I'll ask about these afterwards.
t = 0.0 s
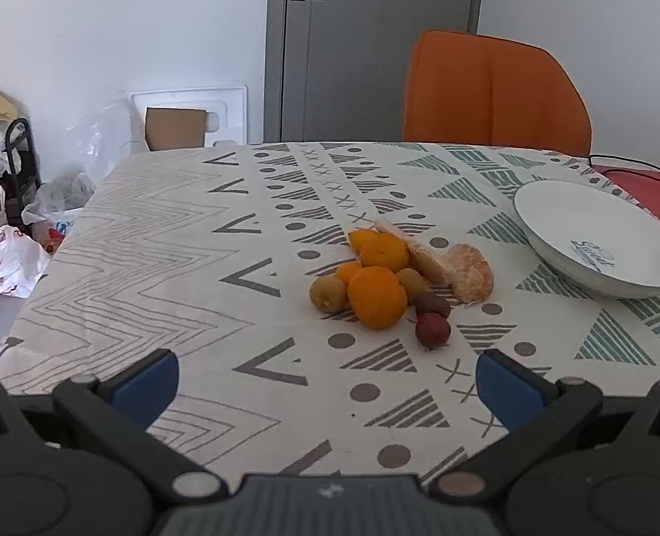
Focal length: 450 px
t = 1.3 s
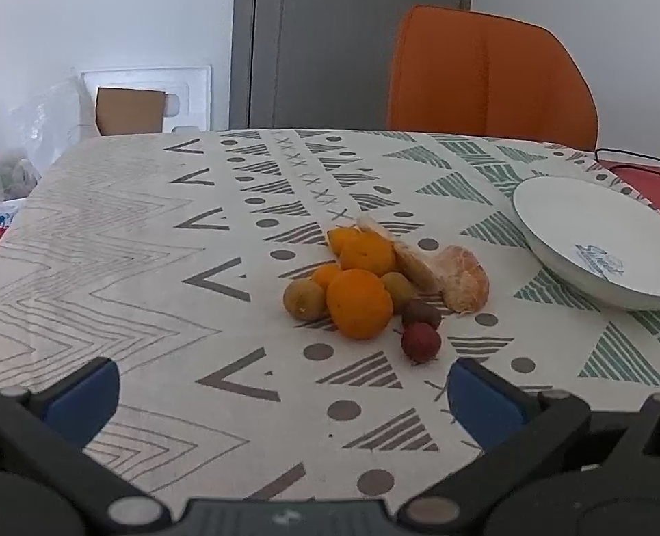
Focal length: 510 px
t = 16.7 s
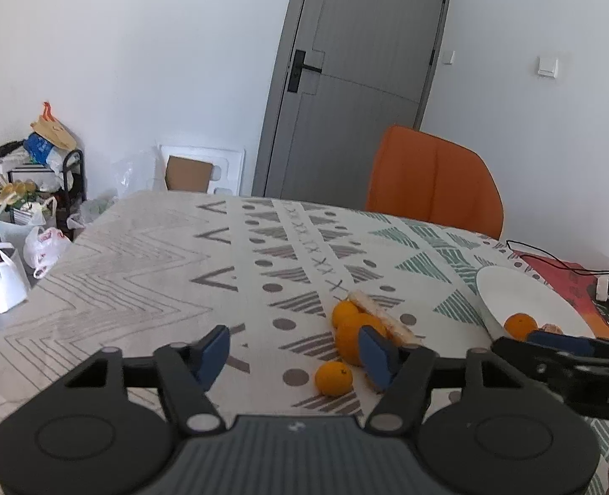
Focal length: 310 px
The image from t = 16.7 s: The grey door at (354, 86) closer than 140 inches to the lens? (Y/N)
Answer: Y
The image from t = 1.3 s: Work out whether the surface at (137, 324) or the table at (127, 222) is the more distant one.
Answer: The table at (127, 222)
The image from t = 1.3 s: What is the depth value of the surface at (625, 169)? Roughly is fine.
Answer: 27 inches
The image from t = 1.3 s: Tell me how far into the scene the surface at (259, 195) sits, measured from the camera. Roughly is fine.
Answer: 18 inches
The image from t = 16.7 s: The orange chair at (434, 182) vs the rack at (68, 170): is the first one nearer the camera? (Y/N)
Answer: Y
